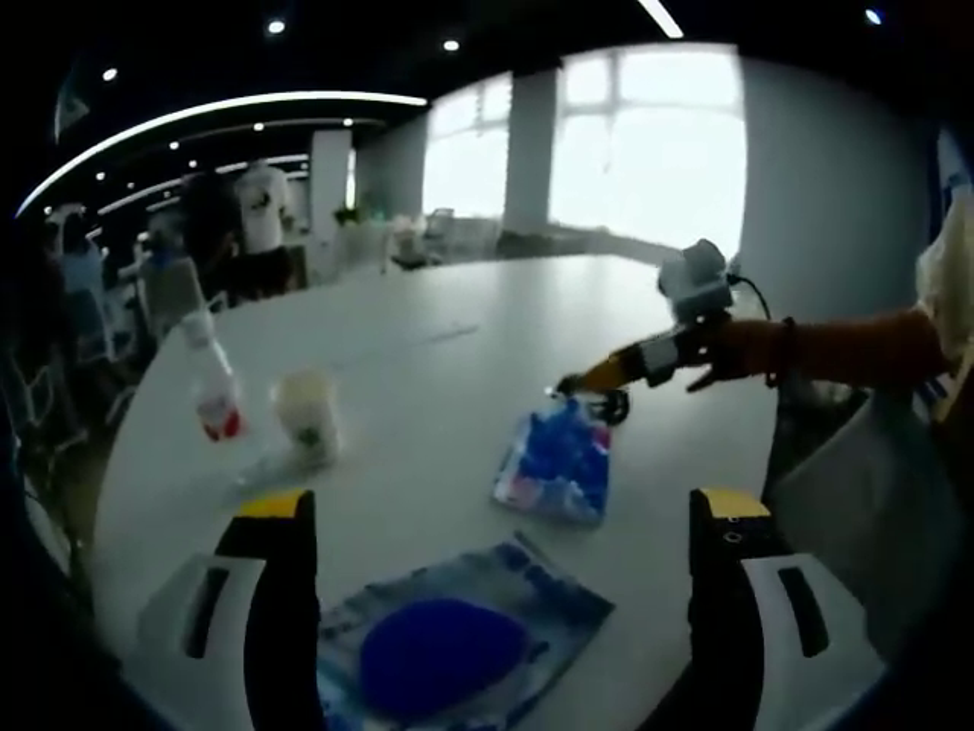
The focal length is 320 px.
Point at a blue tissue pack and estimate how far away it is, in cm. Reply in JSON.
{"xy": [554, 465], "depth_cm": 29.4}
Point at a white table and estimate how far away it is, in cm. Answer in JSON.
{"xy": [442, 351], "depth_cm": 54.3}
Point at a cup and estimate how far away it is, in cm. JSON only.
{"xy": [305, 419], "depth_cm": 24.8}
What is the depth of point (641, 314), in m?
0.83
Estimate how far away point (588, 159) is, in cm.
228.4
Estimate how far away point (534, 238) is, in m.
2.48
